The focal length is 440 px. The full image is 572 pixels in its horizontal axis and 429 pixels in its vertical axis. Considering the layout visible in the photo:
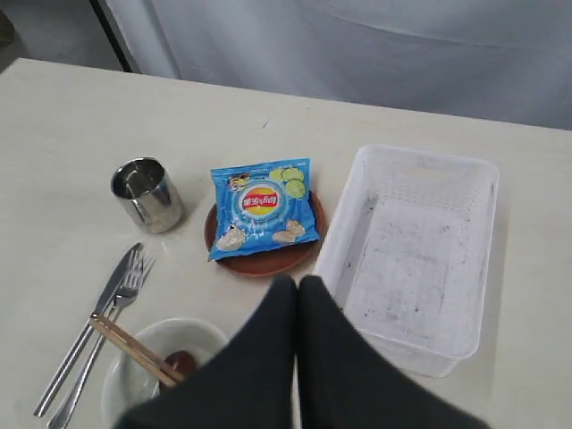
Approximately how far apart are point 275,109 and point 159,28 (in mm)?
598

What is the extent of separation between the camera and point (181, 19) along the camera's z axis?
1065mm

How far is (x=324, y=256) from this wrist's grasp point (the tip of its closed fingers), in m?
0.322

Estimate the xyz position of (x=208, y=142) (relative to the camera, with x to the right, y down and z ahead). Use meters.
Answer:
(-0.116, -0.084, 0.670)

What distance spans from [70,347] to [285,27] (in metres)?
0.787

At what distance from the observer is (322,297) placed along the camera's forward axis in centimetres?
10.5

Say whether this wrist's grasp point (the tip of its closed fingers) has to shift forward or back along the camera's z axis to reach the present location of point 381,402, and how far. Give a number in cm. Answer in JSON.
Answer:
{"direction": "back", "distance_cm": 5.8}

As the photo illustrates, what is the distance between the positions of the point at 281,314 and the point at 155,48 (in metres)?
1.180

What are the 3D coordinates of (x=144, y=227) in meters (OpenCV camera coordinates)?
(-0.179, 0.038, 0.562)

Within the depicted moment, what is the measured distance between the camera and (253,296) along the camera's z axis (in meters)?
0.506

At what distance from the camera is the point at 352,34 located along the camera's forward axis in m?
0.970

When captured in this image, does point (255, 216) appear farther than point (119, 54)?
No

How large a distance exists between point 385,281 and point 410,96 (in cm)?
67.3

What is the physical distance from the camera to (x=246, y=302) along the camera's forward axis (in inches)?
19.79

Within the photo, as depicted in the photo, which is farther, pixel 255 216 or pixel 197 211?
pixel 197 211

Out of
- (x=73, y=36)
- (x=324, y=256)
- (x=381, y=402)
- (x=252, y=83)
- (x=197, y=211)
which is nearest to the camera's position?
(x=381, y=402)

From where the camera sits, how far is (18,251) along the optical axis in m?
0.596

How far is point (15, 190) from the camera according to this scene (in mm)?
666

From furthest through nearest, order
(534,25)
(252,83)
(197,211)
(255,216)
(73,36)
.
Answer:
(73,36)
(252,83)
(534,25)
(197,211)
(255,216)

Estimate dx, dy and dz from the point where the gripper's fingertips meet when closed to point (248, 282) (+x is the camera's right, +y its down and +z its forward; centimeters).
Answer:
(-4.4, 6.7, 39.7)

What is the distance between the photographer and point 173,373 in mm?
414

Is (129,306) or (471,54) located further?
(471,54)

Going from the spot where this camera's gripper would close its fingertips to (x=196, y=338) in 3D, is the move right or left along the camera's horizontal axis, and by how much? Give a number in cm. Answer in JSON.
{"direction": "left", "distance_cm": 9.3}

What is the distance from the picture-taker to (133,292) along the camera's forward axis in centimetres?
53.2

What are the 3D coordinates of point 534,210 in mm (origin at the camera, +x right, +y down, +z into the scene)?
(293, 15, 523)

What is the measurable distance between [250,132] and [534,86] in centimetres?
64.4

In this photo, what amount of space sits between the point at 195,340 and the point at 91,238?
0.232 meters
